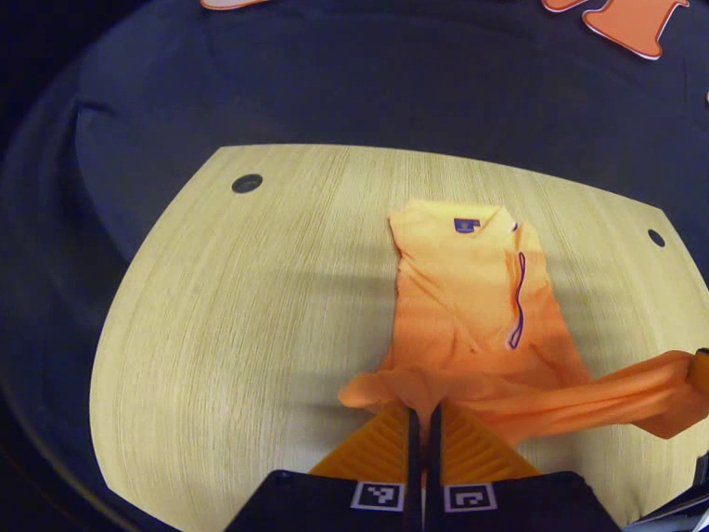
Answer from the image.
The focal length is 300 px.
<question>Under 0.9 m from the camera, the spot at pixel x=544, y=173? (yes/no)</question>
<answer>Yes.</answer>
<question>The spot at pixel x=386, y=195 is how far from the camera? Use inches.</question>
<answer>18.0</answer>
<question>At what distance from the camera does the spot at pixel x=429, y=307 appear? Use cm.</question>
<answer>31.8</answer>
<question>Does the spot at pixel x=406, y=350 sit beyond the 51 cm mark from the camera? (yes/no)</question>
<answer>No.</answer>
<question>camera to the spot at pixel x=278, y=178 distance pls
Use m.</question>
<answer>0.503</answer>
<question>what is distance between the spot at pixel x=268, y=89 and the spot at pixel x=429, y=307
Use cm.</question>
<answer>51.6</answer>
